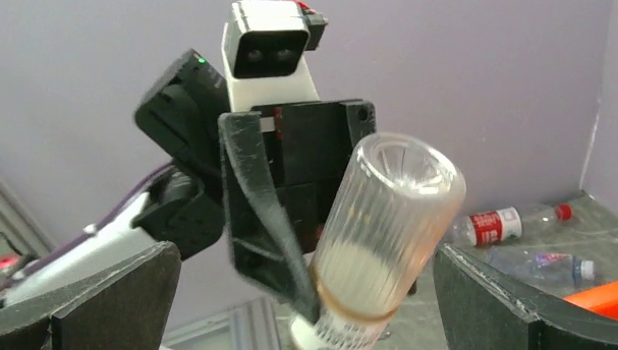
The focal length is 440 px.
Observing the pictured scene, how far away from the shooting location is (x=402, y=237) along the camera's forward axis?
0.188m

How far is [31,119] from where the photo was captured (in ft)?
2.052

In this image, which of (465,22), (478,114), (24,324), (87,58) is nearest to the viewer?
(24,324)

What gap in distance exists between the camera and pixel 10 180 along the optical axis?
661 mm

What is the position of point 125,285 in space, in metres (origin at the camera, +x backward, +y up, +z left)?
(-0.110, -0.028, 0.046)

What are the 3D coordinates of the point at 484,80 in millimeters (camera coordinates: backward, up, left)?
(-759, 162, -302)

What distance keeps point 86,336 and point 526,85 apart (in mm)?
841

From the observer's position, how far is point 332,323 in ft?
0.732

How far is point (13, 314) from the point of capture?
0.087 m

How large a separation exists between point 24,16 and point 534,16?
0.739 metres

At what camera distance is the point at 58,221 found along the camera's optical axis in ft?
2.335

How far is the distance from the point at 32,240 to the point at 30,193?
0.244 ft

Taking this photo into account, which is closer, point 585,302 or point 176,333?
point 585,302

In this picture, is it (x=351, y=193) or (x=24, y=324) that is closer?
(x=24, y=324)

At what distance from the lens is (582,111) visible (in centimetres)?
84.4

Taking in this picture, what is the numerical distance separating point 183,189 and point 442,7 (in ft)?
1.667

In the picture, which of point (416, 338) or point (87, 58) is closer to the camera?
point (87, 58)

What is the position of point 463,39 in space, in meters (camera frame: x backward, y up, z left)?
(-0.710, 0.217, -0.249)

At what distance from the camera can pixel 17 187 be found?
26.28 inches

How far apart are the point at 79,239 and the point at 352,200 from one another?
0.330 m

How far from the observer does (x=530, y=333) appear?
0.077 meters

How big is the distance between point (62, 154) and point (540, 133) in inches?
32.82

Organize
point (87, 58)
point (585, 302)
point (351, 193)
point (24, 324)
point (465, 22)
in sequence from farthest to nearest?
point (465, 22), point (87, 58), point (585, 302), point (351, 193), point (24, 324)
